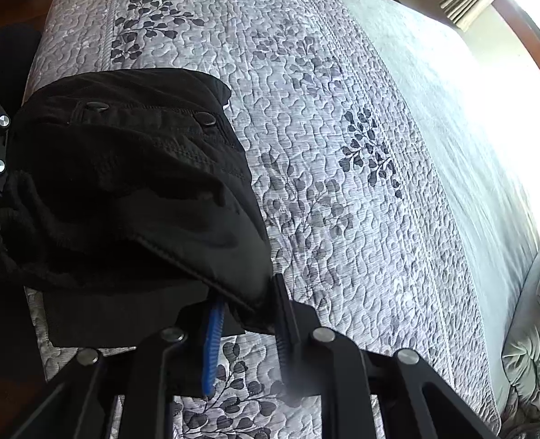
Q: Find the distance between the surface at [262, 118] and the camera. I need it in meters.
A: around 0.399 meters
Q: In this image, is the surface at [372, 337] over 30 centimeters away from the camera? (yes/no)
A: yes
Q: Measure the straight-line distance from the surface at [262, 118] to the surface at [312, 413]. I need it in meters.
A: around 0.423 meters
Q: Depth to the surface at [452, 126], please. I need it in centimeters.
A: around 67.1 centimeters
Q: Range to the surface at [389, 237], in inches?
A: around 17.2 inches
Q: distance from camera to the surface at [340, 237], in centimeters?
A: around 38.9 centimeters
